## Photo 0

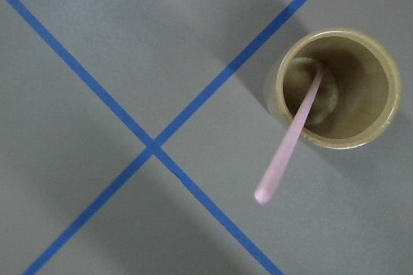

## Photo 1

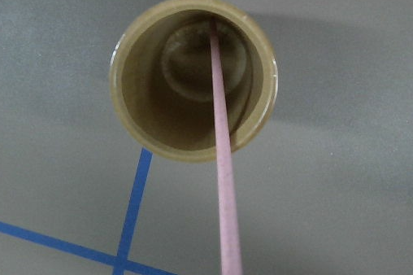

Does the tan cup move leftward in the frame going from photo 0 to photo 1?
Yes.
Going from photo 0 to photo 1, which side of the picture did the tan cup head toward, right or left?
Left.
